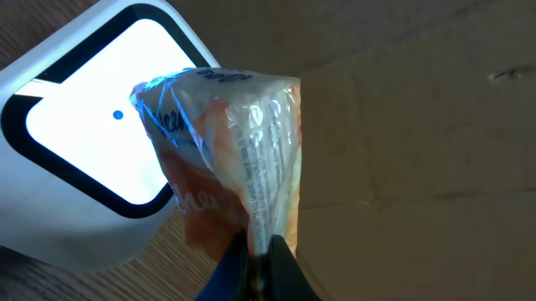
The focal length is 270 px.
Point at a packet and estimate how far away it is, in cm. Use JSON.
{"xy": [220, 116], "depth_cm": 7.0}
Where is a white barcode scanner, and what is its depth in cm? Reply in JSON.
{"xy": [88, 203], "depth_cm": 11.0}
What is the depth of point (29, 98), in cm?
9.7
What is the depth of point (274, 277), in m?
0.07
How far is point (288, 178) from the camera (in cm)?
8.9
